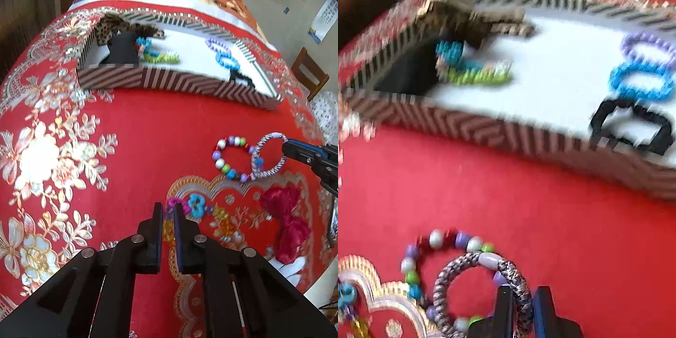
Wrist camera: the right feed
In the comparison between the point at (554, 125) and the striped tray at pixel (537, 139), the closer to the camera is the striped tray at pixel (537, 139).
Measured from the camera, the cloth at pixel (627, 240) is 168 millimeters away.
Out of the point at (472, 281) and the point at (520, 187), the one further from the camera is the point at (520, 187).
Along the camera's viewing axis, the point at (650, 82) is 252 millimeters out.
Comparing the point at (509, 206) and the point at (590, 101), the more distant object is the point at (590, 101).
In this image, the depth of the point at (440, 140) is roughly 239 millimeters.
The cloth at pixel (627, 240) and the point at (590, 101) are 125 millimeters apart.
